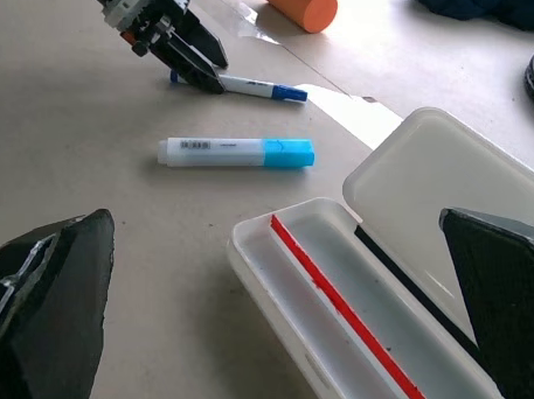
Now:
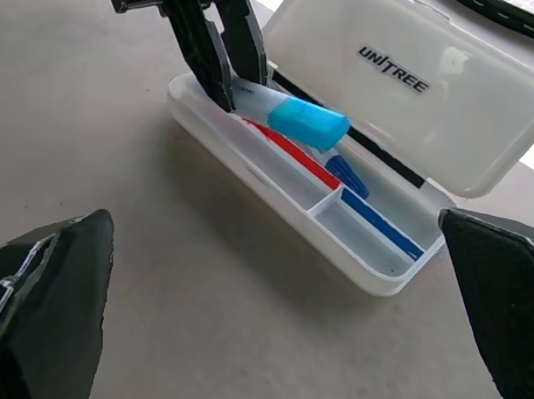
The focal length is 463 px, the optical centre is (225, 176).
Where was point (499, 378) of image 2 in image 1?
on the gripper
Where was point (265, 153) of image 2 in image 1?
[332, 336]
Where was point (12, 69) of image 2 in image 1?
[77, 180]
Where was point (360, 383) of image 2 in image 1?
out of view
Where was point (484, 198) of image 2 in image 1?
out of view
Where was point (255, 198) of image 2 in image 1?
[311, 393]
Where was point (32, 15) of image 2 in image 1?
[111, 123]
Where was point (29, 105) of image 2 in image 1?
hidden
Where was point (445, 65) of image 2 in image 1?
out of view
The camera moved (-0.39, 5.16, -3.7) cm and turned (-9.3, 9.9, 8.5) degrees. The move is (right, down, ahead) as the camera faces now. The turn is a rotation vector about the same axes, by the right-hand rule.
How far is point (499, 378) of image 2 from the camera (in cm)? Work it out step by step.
In image 1: it moves with the camera, so can't triangulate
Estimated depth ≈ 7.8 cm
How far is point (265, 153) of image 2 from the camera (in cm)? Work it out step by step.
In image 1: (332, 336)
Lens distortion: small
Corrected for the turn = (332, 336) rotated by (9.3, -9.9, -8.5) degrees = (263, 242)
Parallax in y = 242 − 153 = 89 px
Pixels from centre = 242 − 176 = 66 px
Depth = (focal length × move down − pixels from centre × move ahead) / parallax = (463 × 5.16 − 66 × (-3.7)) / 89 = (2389.08 − (-244.2)) / 89 = 2633.28 / 89 = 29.6 cm
